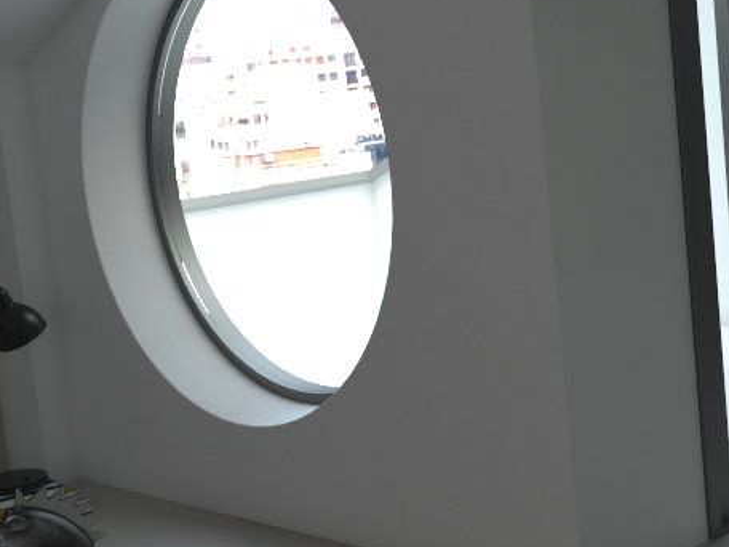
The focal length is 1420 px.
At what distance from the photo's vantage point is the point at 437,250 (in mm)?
3546

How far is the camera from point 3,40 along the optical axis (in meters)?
4.60

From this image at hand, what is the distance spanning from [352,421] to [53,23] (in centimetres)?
174

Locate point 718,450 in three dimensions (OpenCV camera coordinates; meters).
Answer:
(0.94, 0.47, 3.80)

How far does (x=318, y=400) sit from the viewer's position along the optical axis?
439cm

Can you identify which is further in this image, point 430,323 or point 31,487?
point 31,487

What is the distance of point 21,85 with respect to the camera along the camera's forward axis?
484 cm

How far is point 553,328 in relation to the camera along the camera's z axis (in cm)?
331

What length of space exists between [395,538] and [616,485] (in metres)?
0.68

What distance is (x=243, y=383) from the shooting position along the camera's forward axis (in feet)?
15.1

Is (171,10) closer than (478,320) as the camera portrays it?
No

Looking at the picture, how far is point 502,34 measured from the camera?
3.28m

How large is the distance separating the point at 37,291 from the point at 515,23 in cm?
230

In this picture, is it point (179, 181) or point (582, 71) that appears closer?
point (582, 71)

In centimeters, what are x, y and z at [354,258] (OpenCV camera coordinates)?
(-18, -25, 2348)

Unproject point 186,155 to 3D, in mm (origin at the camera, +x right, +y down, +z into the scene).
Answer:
(-4066, -2677, 32165)

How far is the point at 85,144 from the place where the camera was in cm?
468

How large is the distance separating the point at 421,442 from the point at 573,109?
963 millimetres

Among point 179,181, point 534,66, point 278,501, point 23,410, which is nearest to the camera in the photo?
point 534,66

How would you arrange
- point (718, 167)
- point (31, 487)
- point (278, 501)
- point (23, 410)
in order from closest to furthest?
1. point (278, 501)
2. point (31, 487)
3. point (23, 410)
4. point (718, 167)

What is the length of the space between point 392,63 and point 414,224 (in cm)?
41

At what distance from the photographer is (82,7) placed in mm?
4530

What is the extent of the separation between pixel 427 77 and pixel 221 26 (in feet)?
96.4
